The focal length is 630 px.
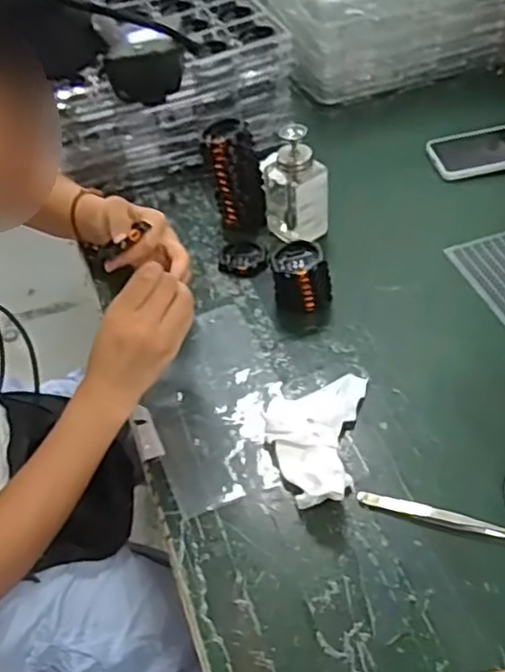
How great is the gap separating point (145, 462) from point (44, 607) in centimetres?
26.3

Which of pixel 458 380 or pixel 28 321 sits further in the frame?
pixel 28 321

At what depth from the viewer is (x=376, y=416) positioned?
567 mm

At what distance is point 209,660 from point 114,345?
26.7cm

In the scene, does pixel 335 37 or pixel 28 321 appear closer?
pixel 335 37

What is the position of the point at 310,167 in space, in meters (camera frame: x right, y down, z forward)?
(0.064, -0.175, 0.716)

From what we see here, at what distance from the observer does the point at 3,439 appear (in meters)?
0.736

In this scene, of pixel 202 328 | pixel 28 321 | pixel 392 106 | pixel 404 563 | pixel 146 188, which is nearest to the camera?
pixel 404 563

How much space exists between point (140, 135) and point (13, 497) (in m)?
0.481

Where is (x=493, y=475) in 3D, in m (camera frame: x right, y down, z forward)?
(0.202, 0.117, 0.507)

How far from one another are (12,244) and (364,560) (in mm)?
1733

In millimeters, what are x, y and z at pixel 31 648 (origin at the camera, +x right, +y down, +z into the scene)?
(-244, 345, 667)

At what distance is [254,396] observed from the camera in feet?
1.949

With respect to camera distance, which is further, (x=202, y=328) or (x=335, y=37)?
(x=335, y=37)

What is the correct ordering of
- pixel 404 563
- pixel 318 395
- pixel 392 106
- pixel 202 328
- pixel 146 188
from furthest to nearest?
pixel 392 106, pixel 146 188, pixel 202 328, pixel 318 395, pixel 404 563

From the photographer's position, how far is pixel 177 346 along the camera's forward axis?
22.41 inches

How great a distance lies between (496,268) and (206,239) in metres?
0.332

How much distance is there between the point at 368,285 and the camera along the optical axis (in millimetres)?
704

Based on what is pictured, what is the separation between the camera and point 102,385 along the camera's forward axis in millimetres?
550

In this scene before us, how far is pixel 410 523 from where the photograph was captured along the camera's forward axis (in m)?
0.485

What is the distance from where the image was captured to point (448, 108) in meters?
0.967

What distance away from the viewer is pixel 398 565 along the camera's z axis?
461mm

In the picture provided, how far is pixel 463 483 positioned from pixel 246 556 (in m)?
0.191
